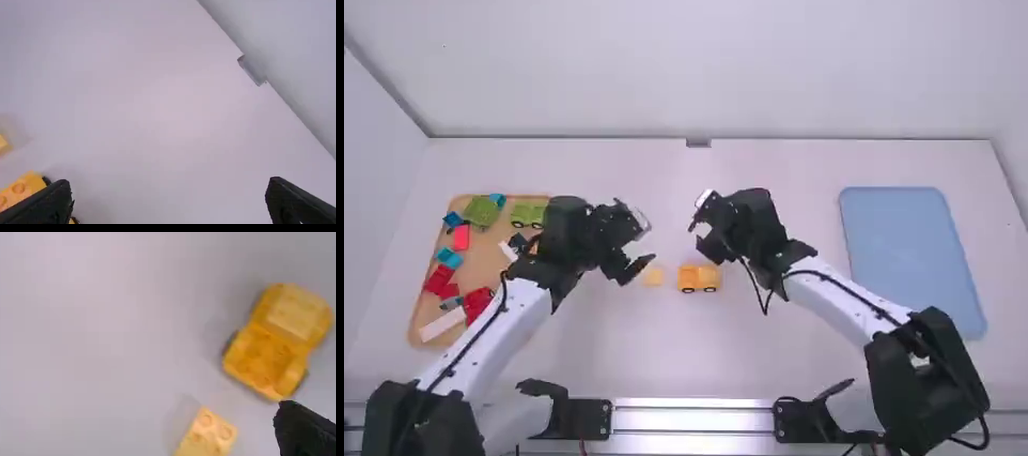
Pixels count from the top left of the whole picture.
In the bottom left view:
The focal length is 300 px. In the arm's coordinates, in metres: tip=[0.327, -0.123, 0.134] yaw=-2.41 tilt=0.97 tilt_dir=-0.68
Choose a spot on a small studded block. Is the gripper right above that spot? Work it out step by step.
Small studded block: pixel (207, 445)
Spot straight below the gripper: (176, 448)
Error right in the picture ≈ 0.023 m
Error up in the picture ≈ 0.001 m
Picture right, in the arm's axes = (cos(yaw), sin(yaw)) = (cos(-2.41), sin(-2.41)) = (-0.744, -0.668)
Picture up, in the arm's axes = (-sin(yaw), cos(yaw)) = (0.668, -0.744)
Move = error right × picture right + error up × picture up = 0.023 × (-0.744, -0.668) + 0.001 × (0.668, -0.744) = (-0.016, -0.016) m
Target = tip + move = (0.327, -0.123) + (-0.016, -0.016) = (0.311, -0.139) m
Distance to move = √((-0.016)² + (-0.016)²) = 0.023 m
Lined up (within 0.02 m)? 0.023 ≥ 0.02, so no
